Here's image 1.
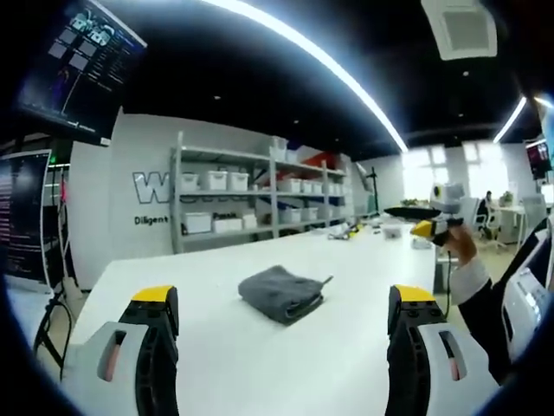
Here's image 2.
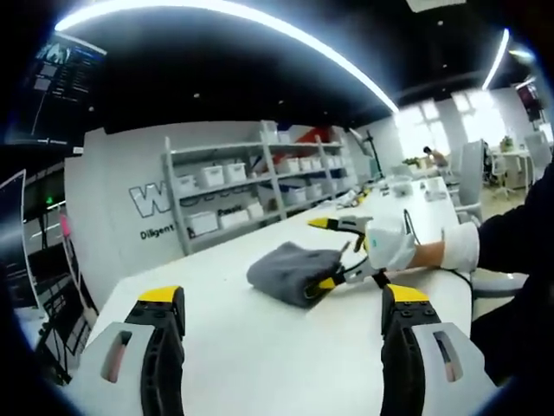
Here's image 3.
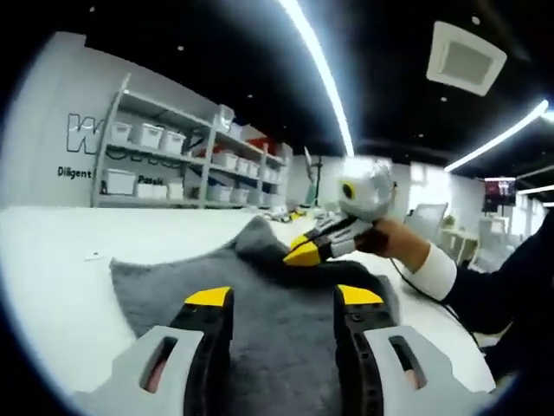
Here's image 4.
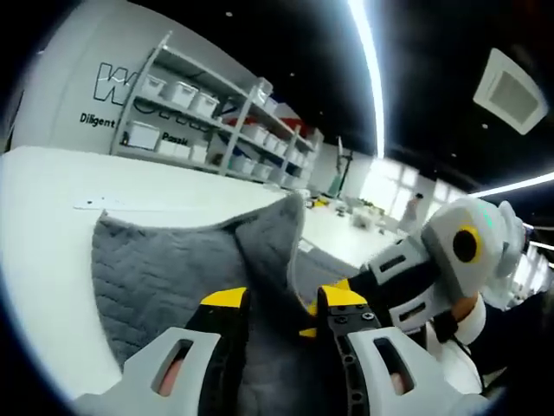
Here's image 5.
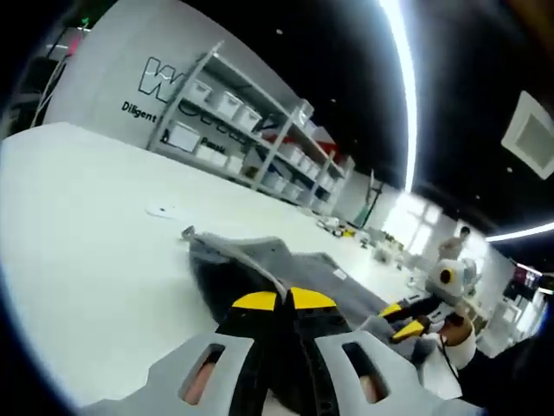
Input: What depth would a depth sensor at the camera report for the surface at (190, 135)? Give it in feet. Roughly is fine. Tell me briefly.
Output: The scene depth at the surface at (190, 135) is 6 feet.
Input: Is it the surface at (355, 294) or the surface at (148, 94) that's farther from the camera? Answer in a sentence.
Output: Between the surface at (355, 294) and the surface at (148, 94), the greater distance from the camera belongs to the surface at (148, 94).
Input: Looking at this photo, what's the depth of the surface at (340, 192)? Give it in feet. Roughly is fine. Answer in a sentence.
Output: The estimated depth of the surface at (340, 192) from the camera is 17 feet.
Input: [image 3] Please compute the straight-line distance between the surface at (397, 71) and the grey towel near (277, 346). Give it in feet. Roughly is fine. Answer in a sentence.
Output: The vector from the surface at (397, 71) to the grey towel near (277, 346) has a length of 11 feet.
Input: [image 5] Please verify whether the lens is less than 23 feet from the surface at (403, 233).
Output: yes
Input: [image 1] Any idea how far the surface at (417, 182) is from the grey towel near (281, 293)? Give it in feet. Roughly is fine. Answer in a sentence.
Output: The direct distance between the surface at (417, 182) and the grey towel near (281, 293) works out to 20 feet.
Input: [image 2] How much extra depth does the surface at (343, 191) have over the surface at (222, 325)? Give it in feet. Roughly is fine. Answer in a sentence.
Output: Seen from the camera, the surface at (343, 191) lies further off than the surface at (222, 325) by about 14 feet.
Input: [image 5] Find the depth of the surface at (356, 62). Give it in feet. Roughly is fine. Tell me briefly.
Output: The surface at (356, 62) sits 6 feet from the camera.
